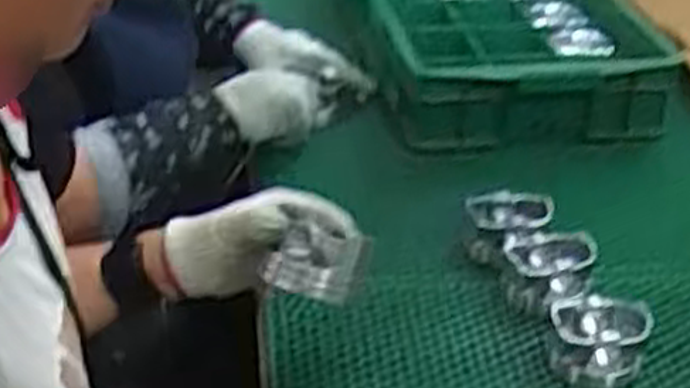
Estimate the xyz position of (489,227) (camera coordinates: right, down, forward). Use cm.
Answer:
(13.5, 3.1, 102.2)

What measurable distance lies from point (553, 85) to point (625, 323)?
0.375 m

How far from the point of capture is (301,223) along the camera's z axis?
792 mm

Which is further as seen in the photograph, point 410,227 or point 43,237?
point 410,227

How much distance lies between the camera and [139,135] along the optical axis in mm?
1039

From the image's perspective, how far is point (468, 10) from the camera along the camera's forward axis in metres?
1.394

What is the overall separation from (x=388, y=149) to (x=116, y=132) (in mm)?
335

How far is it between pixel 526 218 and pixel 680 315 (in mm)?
168

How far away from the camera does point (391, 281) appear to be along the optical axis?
0.995 metres

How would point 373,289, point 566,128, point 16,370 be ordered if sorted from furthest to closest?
point 566,128 → point 373,289 → point 16,370

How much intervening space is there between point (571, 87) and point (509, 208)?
0.718 feet

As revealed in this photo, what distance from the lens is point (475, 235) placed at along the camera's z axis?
1023 mm

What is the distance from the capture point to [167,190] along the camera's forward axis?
1057mm

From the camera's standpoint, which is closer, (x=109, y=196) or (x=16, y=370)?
(x=16, y=370)

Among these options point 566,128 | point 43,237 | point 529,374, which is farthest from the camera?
point 566,128

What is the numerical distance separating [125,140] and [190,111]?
0.262ft

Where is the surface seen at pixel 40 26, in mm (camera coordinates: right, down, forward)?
(-153, -84, 578)

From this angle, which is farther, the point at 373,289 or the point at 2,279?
the point at 373,289

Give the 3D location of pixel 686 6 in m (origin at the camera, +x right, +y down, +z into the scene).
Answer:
(0.526, -0.290, 1.670)

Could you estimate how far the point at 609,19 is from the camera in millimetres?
1373

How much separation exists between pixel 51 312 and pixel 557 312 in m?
0.412

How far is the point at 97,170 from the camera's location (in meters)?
1.034

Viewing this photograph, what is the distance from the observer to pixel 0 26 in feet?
1.906
